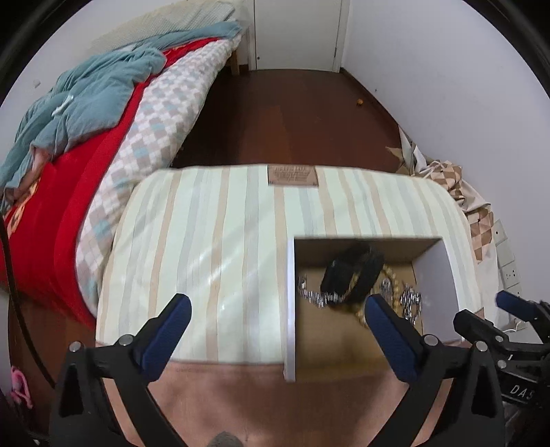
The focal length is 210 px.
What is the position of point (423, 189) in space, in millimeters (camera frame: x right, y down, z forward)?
(259, -77, 301)

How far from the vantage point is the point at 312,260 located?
221mm

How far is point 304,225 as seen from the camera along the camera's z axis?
267 millimetres

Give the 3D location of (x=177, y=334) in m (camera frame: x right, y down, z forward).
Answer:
(-0.049, 0.050, 0.089)

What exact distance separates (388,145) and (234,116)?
3.198 feet

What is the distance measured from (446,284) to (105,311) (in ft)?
1.380

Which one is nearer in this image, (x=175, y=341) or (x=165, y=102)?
(x=175, y=341)

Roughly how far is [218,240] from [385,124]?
4.873 ft

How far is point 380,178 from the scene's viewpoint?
12.20 inches

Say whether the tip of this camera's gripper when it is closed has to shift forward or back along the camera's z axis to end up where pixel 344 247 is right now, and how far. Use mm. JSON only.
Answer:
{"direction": "forward", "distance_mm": 66}

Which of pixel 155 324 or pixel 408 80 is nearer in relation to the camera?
pixel 155 324

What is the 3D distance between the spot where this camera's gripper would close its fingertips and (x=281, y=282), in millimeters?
103

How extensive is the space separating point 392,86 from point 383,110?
222 millimetres

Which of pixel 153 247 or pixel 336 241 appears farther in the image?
pixel 153 247

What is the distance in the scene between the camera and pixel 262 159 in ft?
3.192

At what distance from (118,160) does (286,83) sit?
1.664 metres

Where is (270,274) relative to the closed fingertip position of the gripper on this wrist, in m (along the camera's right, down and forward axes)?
(-0.007, 0.011, 0.106)

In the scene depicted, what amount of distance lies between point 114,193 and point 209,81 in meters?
0.605

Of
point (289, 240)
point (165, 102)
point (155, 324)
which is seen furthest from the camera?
point (165, 102)

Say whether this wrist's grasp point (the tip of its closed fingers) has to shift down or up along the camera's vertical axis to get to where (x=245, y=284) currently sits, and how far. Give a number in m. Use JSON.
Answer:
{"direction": "down", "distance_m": 0.022}

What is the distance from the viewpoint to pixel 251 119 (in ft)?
3.768

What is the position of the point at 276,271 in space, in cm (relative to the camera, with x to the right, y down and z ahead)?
(0.0, 4.3, 23.8)

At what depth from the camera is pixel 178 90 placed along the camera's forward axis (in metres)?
0.462

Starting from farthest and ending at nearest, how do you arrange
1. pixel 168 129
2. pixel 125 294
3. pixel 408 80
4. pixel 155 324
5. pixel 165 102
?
pixel 408 80
pixel 165 102
pixel 168 129
pixel 125 294
pixel 155 324

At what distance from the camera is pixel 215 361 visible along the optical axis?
0.187m

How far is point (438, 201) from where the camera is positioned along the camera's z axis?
28.8 centimetres

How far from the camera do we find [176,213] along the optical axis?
0.895 feet
